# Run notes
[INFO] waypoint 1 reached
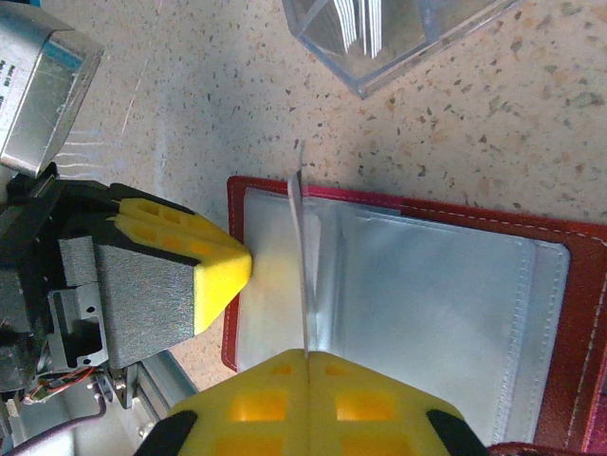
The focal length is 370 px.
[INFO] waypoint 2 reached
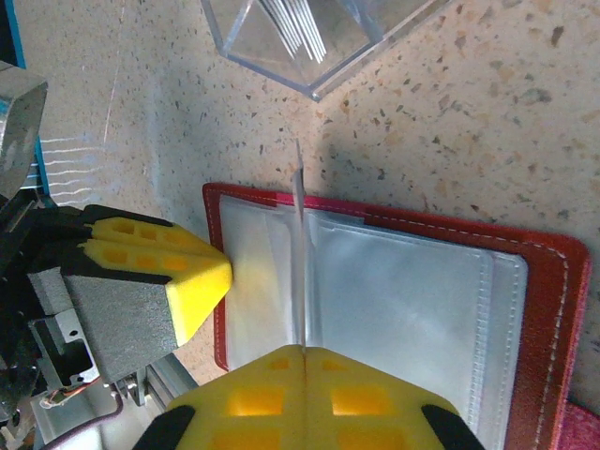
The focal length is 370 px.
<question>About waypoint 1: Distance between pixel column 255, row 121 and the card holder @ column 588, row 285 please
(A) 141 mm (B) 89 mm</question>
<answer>A</answer>
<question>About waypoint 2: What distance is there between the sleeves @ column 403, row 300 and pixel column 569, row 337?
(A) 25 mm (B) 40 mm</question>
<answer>B</answer>
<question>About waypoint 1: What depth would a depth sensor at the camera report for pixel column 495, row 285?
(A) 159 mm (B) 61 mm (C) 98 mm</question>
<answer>C</answer>
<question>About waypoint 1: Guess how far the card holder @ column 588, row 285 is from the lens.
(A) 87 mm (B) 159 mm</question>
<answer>A</answer>
